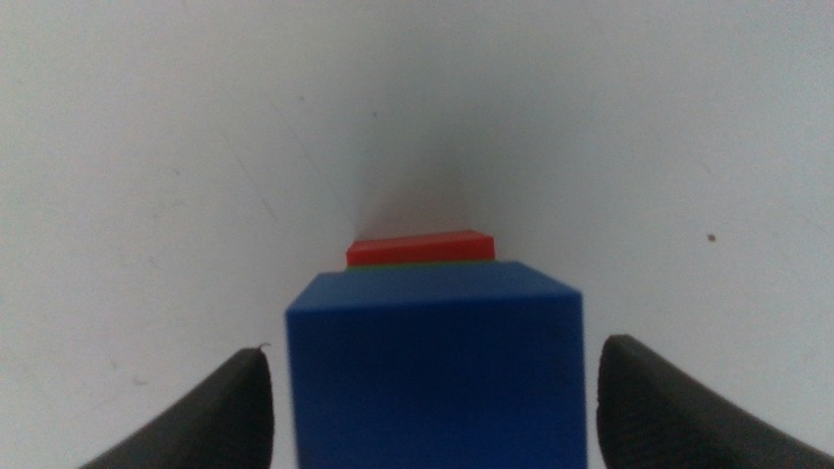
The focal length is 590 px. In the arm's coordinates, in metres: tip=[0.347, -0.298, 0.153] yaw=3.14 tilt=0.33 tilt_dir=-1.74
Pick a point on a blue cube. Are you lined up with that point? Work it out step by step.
Blue cube: at (438, 369)
Going straight down, the gripper lands at: (440, 375)
Offset right in the picture ≈ 0.000 m
Offset up in the picture ≈ 0.001 m
Picture right, in the arm's axes = (cos(yaw), sin(yaw)) = (cos(3.14), sin(3.14)) = (-1.000, 0.002)
Picture up, in the arm's axes = (-sin(yaw), cos(yaw)) = (-0.002, -1.000)
Move = offset right × picture right + offset up × picture up = 0.000 × (-1.000, 0.002) + 0.001 × (-0.002, -1.000) = (0.000, -0.001) m
Target = tip + move = (0.347, -0.298) + (0.000, -0.001) = (0.347, -0.299) m
Distance to move = √(0.000² + (-0.001)²) = 0.001 m
Lined up (within 0.02 m)? 0.001 < 0.02, so yes
